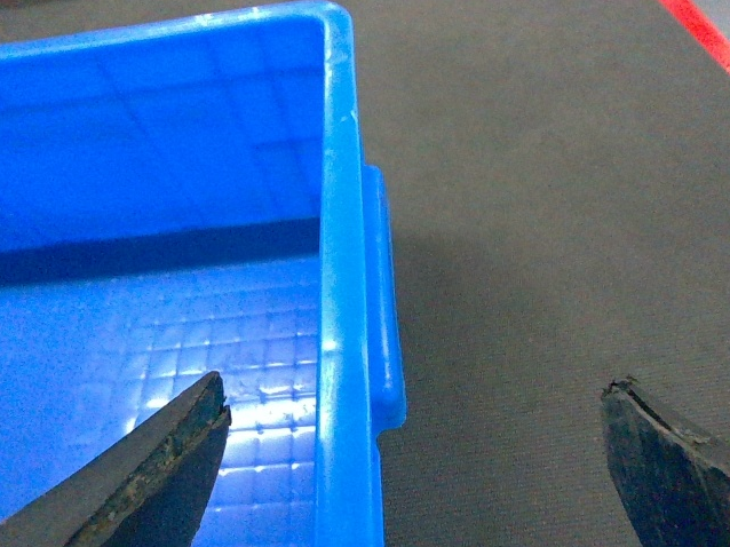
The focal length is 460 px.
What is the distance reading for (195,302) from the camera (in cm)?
33.9

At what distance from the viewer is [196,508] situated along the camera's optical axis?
8.7 centimetres

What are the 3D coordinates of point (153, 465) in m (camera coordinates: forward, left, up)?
(0.073, 0.034, -0.031)

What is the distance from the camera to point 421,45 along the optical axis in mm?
520

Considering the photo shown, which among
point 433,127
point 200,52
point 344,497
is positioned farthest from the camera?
point 433,127

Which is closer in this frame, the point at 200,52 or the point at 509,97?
the point at 200,52

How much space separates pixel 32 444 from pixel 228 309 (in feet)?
0.49

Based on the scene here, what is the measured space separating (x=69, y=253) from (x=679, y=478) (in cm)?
43.1

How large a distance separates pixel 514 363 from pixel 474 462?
0.226 ft

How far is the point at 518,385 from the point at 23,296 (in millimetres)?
380

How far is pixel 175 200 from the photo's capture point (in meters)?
0.34

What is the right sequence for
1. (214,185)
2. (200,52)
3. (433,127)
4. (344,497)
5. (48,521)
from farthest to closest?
(433,127) > (214,185) > (200,52) > (344,497) > (48,521)

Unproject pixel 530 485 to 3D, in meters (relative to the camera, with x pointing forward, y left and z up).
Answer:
(0.248, -0.091, -0.118)

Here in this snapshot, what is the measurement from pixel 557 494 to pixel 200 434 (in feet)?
0.74

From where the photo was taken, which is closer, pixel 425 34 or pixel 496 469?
pixel 496 469

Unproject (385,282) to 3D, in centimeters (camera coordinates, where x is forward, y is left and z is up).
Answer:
(15.8, -0.7, -0.3)

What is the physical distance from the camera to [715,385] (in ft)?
0.87

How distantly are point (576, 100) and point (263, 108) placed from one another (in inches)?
12.33

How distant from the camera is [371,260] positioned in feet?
0.50

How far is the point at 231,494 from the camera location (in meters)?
0.26

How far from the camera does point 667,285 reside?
12.14 inches

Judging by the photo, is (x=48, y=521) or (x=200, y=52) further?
(x=200, y=52)

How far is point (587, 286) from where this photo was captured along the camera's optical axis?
317mm
